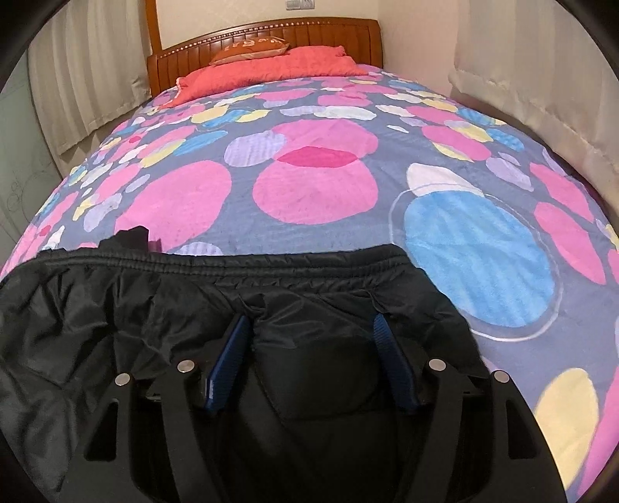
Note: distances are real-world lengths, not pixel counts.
Query: Please determine how far apart pixel <282, 320> and pixel <387, 410> are.
Result: My estimate is 69 millimetres.
Query: Please determine how far apart the red pillow near <267, 65> and the bed cover near <309, 185> are.
Result: My estimate is 956 millimetres.
Query: Please determine how far apart pixel <346, 259> and pixel <367, 387> are.
Result: My estimate is 70 millimetres.
Query: Please determine how far apart pixel <218, 258> and pixel <316, 291> are.
Result: My estimate is 62 millimetres.
Query: Need depth of pixel <367, 387> from the camera.
Result: Its depth is about 96 millimetres.
Query: How far does the red pillow near <267, 65> lie from the point of view of this shot?
Result: Somewhere near 752 millimetres.
